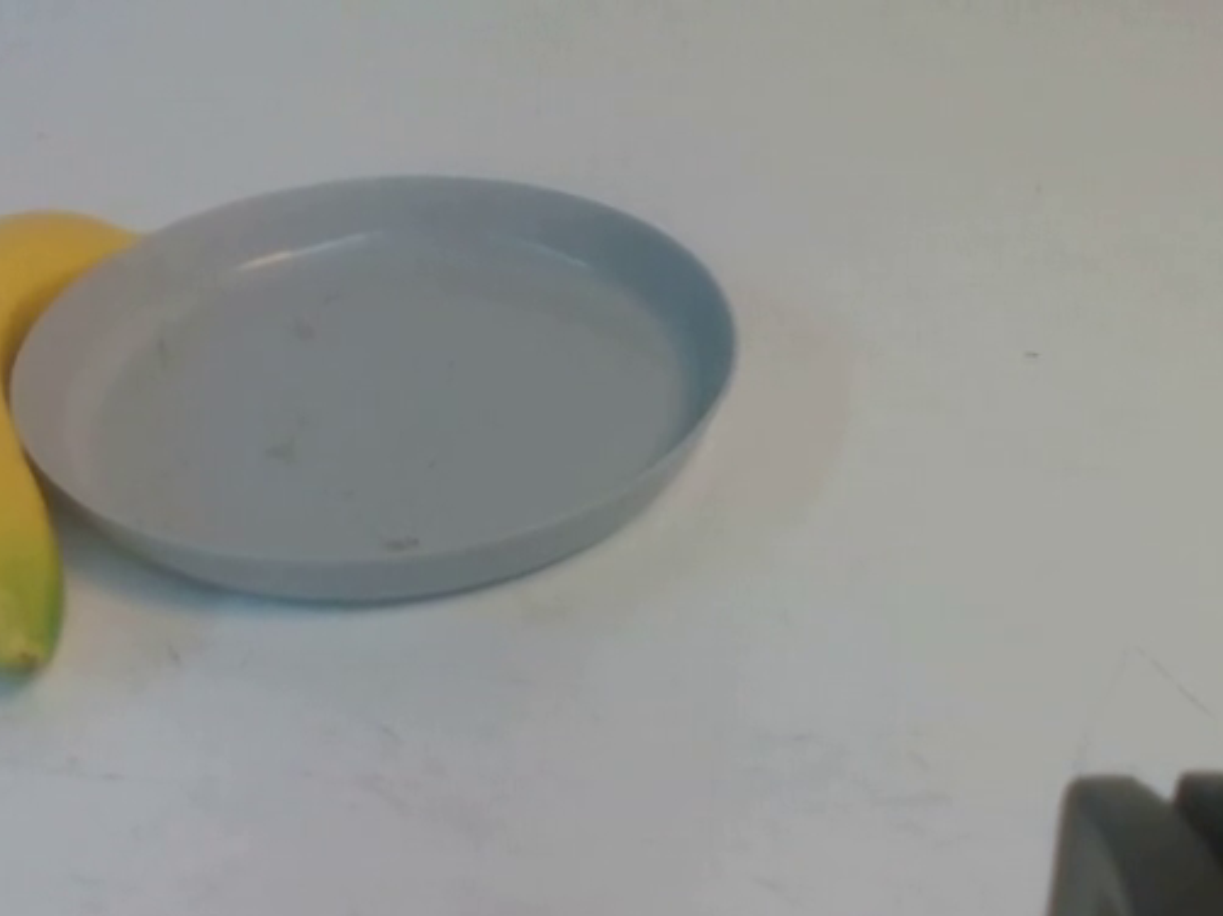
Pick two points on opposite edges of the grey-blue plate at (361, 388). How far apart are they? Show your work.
Real size ≈ 16.4 cm
Edge pixels: (10, 389), (722, 389)
Apparent size = 722 − 10 = 712 px
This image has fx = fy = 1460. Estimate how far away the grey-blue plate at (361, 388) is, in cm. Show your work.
Depth = focal length × real size / apparent size = 1460 × 16.4 / 712 = 33.6 cm
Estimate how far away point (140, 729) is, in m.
0.286
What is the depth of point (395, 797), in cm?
27.4
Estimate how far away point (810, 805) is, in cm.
27.3
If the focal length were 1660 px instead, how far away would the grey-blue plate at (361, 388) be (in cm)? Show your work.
Depth = focal length × real size / apparent size = 1660 × 16.4 / 712 = 38.2 cm
